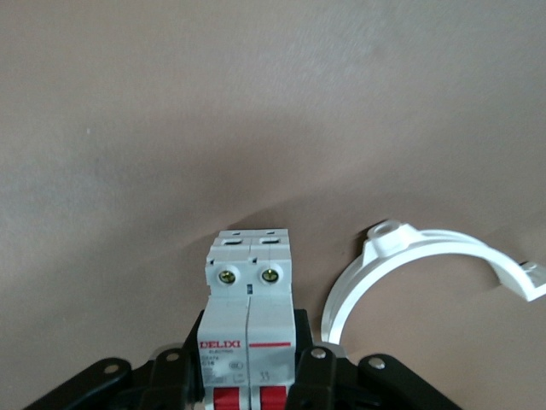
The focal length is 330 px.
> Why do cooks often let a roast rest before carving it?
Resting helps the meat hold on to more of its juices when it is cut.
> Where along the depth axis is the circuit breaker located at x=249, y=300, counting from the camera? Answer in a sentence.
Measured from the camera, the circuit breaker located at x=249, y=300 is 136 mm away.
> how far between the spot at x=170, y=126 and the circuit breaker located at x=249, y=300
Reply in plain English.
Straight-line distance, the spot at x=170, y=126 to the circuit breaker located at x=249, y=300: 93 mm.
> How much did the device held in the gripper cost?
The photo can't tell that.
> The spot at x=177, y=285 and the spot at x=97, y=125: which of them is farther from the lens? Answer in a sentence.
In this photo, of the spot at x=177, y=285 and the spot at x=97, y=125, the more distant one is the spot at x=177, y=285.
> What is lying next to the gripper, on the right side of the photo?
A white curved, arch-shaped piece is lying to the right of the gripper.
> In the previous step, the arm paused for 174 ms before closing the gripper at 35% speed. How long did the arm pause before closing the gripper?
It paused for 174 ms.
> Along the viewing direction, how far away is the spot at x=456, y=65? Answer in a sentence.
Judging by eye, the spot at x=456, y=65 is 163 mm from the camera.
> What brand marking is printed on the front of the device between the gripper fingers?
It has the word DELIXI printed in red letters.
